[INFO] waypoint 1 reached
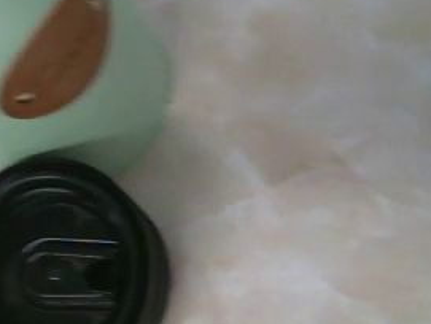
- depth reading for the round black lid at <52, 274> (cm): 24.9
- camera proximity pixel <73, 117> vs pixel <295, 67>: pixel <73, 117>
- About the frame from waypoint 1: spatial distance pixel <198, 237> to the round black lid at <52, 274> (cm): 6.5
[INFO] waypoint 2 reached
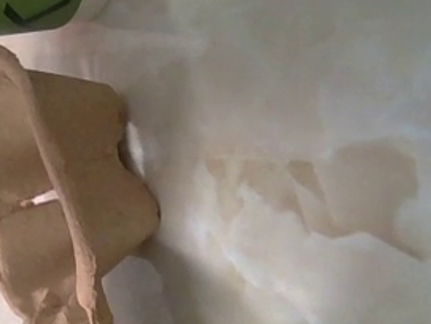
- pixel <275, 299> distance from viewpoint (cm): 19.5
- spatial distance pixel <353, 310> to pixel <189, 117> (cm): 8.4
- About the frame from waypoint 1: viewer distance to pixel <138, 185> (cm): 29.1
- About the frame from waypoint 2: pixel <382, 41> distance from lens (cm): 15.9
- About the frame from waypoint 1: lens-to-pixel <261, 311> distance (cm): 25.7
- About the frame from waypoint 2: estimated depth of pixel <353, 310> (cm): 17.4
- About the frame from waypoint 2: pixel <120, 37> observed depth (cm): 24.4
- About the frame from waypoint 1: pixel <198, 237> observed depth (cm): 27.5
